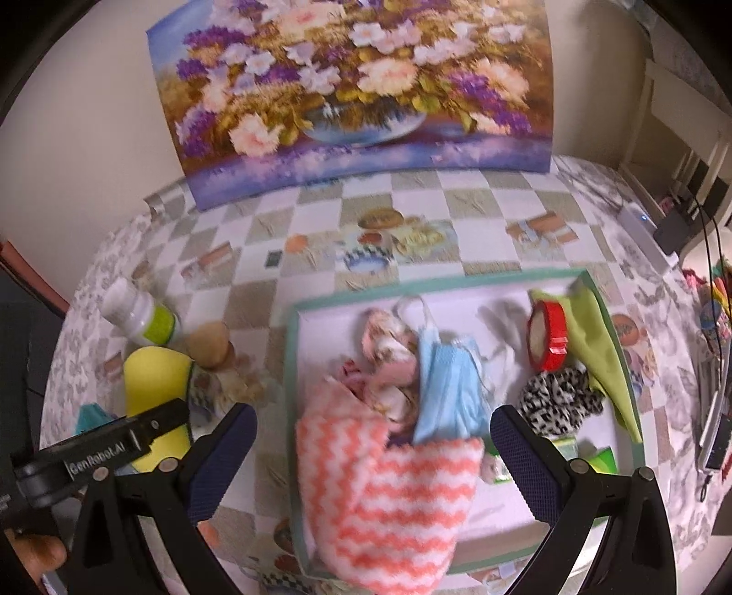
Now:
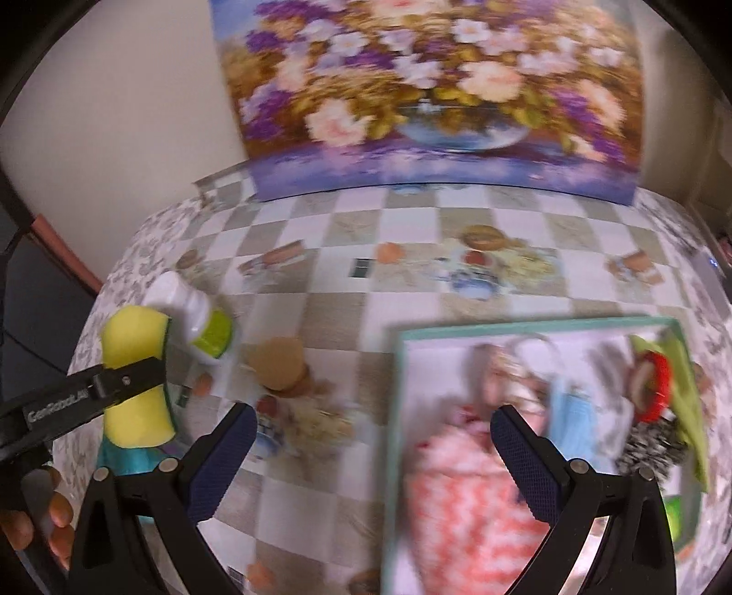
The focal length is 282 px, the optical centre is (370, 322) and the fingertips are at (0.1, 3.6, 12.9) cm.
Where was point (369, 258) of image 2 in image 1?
[281, 249]
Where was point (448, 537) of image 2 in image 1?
[322, 470]
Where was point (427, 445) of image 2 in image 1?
[311, 395]
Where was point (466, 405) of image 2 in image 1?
[349, 361]
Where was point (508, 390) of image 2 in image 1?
[380, 343]
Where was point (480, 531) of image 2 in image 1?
[352, 467]
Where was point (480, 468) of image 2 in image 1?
[353, 412]
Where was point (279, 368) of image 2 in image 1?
[210, 349]
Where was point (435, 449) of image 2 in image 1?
[316, 397]
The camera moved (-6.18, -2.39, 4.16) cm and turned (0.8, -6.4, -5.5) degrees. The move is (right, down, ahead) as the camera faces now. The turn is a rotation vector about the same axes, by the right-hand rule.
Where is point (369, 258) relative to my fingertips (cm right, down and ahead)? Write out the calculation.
Match in image 1: (281, 249)
Lens distortion: too large to triangulate
Depth by eye ≈ 28.8 cm
Right of the camera ≈ -0.1 cm
Down from the camera ≈ -6.7 cm
From the fingertips = (right, down, depth) − fingertips = (-0.1, -6.7, 28.8) − (0.1, 3.6, 12.9) = (-0.2, -10.3, 15.9) cm
Between the fingers? no
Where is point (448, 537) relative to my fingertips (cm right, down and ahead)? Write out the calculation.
Match in image 1: (322, 470)
Lens distortion: too large to triangulate
Depth by eye ≈ 11.3 cm
Right of the camera ≈ 4.1 cm
Down from the camera ≈ 11.4 cm
From the fingertips = (right, down, depth) − fingertips = (4.1, 11.4, 11.3) − (0.1, 3.6, 12.9) = (4.0, 7.8, -1.6) cm
Between the fingers? no
